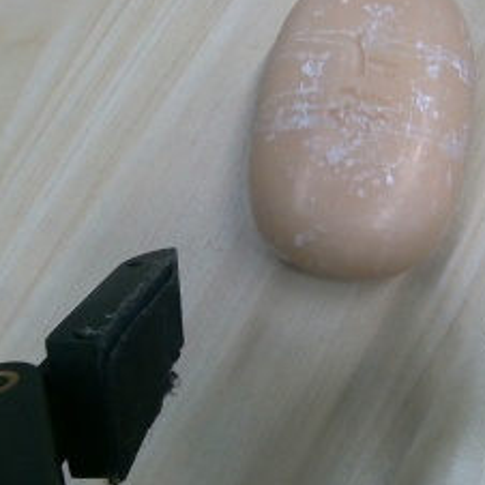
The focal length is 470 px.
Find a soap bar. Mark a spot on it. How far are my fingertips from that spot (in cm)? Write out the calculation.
Where the fingertips would meet: pixel (340, 280), depth ≈ 11.4 cm
Soap bar: pixel (361, 125), depth ≈ 11.6 cm
Forward = object depth - fingertip depth = 11.6 - 11.4 = 0.2 cm
Right of the fingertips ≈ 0.6 cm
Down from the fingertips ≈ -3.8 cm
Distance = √(forward² + right² + down²) = √(0.2² + 0.6² + (-3.8)²) = 3.9 cm
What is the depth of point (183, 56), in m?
0.154
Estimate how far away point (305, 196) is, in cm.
11.5
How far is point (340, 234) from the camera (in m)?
0.114
